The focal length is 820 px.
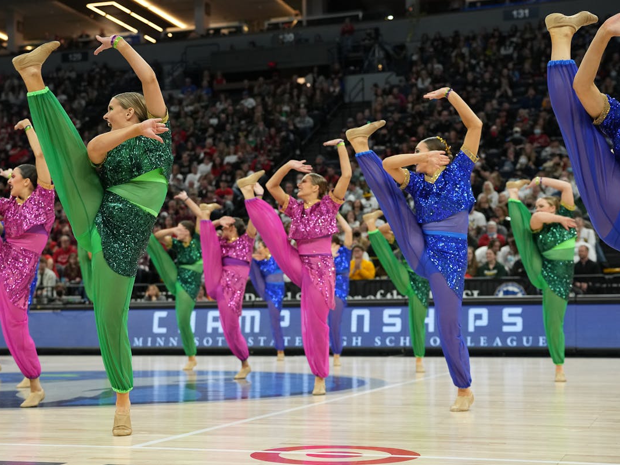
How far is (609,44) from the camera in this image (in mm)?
19337

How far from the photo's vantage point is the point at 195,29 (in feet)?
80.5

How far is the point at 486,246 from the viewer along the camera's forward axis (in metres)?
13.2

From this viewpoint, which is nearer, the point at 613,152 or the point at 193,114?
the point at 613,152

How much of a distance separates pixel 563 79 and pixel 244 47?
20857mm

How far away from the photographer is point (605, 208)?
152 inches

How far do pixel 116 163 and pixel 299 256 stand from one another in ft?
9.50

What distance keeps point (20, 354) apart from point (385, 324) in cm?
695

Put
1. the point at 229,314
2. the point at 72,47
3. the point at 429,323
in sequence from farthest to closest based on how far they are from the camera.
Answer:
the point at 72,47, the point at 429,323, the point at 229,314

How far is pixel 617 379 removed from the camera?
783 centimetres

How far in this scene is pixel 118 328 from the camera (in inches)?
175

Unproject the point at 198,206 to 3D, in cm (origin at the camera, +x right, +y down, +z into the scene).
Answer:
(-120, -27, 877)

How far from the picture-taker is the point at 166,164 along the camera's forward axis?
4.62 metres

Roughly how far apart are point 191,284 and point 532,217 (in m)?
4.23

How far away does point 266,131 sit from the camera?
20.2m

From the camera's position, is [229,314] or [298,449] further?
[229,314]

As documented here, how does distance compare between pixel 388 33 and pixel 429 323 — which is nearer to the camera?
pixel 429 323

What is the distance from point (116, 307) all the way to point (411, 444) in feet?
5.63

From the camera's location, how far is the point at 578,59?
18243mm

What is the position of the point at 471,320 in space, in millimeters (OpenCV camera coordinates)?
(2326, 1262, 11846)

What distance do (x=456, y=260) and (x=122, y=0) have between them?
59.0 feet

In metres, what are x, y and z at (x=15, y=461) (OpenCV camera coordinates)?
(-1.29, 1.00, 3.54)

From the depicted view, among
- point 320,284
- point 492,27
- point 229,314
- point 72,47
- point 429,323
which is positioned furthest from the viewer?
point 72,47
